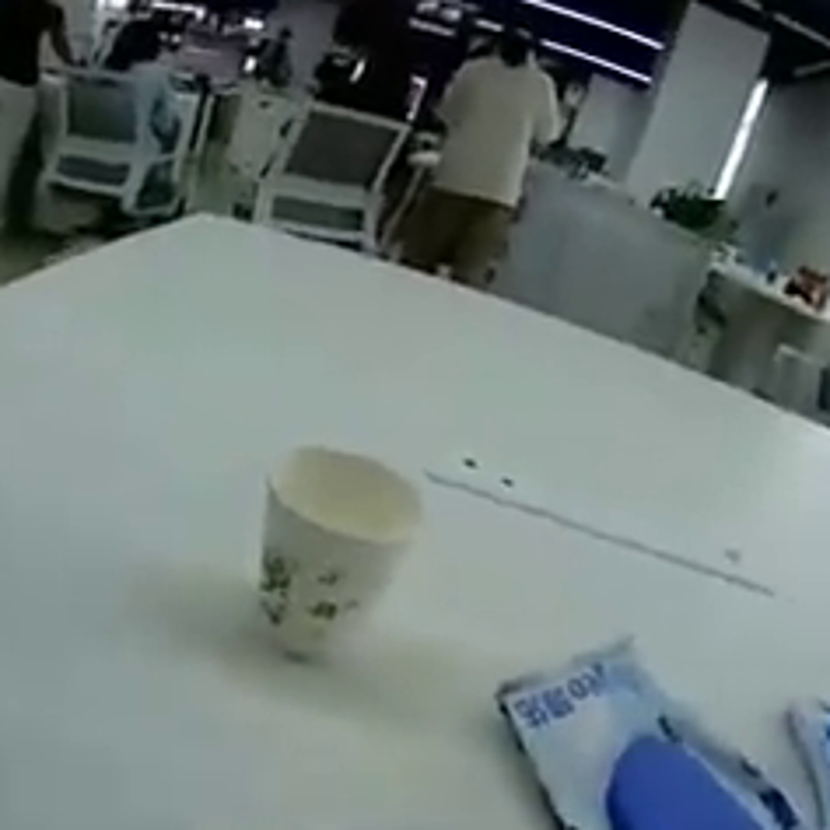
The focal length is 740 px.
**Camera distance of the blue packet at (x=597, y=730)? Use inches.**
13.3 in.

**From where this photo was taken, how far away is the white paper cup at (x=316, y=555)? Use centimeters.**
30.5 cm.

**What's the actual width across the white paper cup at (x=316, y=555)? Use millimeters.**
58 mm.

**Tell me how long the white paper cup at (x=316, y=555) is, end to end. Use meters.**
0.094 m.

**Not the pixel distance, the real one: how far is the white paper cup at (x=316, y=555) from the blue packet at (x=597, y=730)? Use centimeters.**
15.6 cm.

